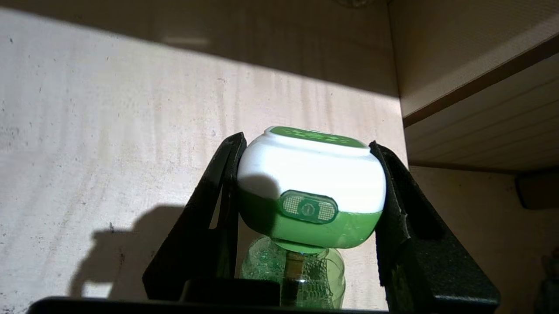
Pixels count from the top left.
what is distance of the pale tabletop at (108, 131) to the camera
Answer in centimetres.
Roughly 16.5 centimetres.
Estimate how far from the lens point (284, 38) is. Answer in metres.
Roughly 0.235 metres.
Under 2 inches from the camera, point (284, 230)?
No.
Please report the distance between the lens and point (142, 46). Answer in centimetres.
Roughly 19.1 centimetres.
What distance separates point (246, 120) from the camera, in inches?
Roughly 7.8 inches.
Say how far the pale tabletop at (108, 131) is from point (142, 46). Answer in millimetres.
Roughly 66 millimetres.
